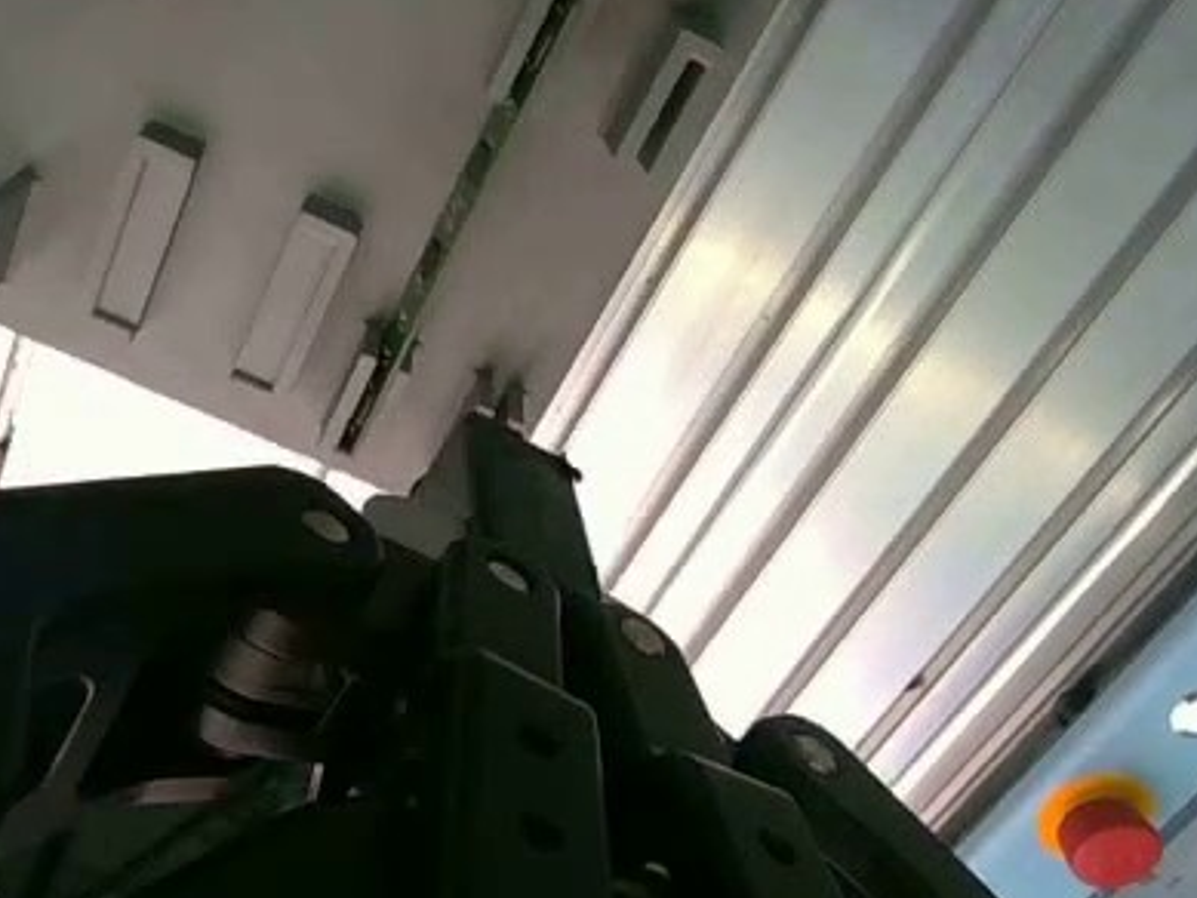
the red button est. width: 3.0 cm.
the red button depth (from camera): 38.9 cm.
